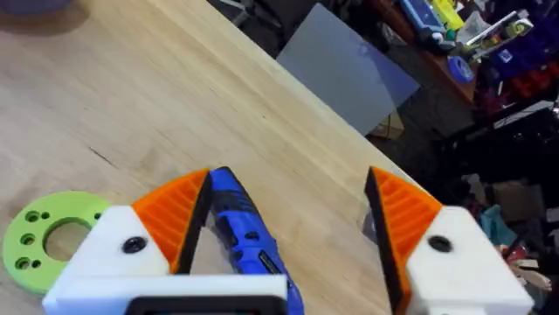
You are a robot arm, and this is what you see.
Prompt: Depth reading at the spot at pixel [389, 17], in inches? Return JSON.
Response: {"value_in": 47.0}

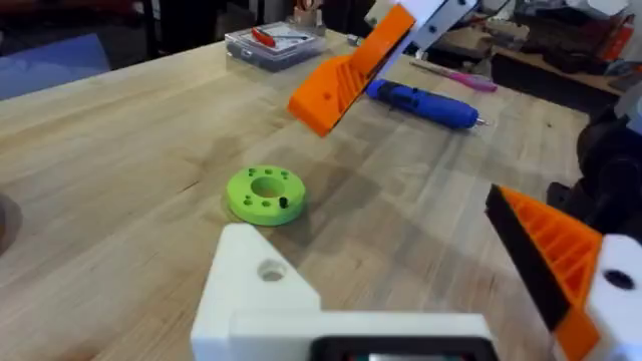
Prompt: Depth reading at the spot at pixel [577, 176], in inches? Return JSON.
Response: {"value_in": 22.9}

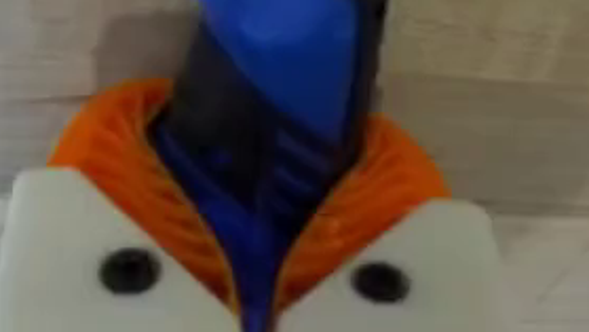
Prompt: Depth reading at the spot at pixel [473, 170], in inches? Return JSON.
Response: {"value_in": 8.8}

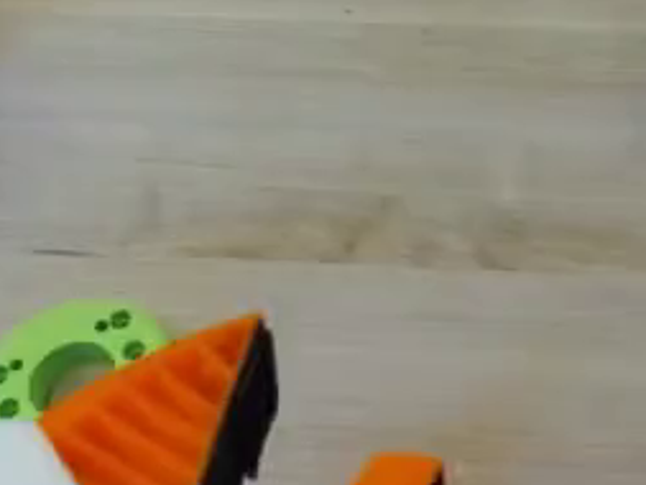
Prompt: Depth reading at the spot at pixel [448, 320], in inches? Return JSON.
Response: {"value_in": 17.9}

